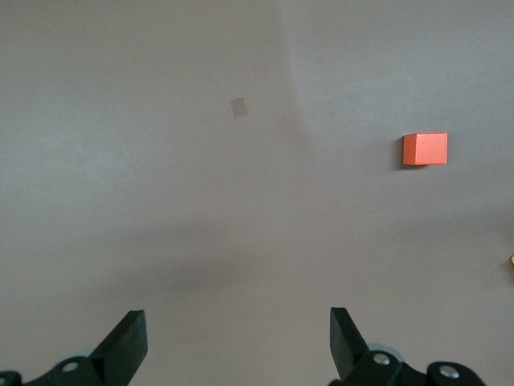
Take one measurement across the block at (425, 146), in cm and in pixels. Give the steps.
Real size ≈ 4.9 cm
Opposite edges: (425, 133), (425, 164)
Size in pixels = 164 - 133 = 31 px
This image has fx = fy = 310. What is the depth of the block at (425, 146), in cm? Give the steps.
Distance from the camera = focal length * real size / size in pixels = 310 * 4.9 / 31 = 49.0 cm
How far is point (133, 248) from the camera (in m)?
0.573
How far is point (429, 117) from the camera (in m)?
0.521
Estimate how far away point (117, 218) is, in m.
0.568
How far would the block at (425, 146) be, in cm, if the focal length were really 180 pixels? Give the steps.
Distance from the camera = focal length * real size / size in pixels = 180 * 4.9 / 31 = 28.5 cm
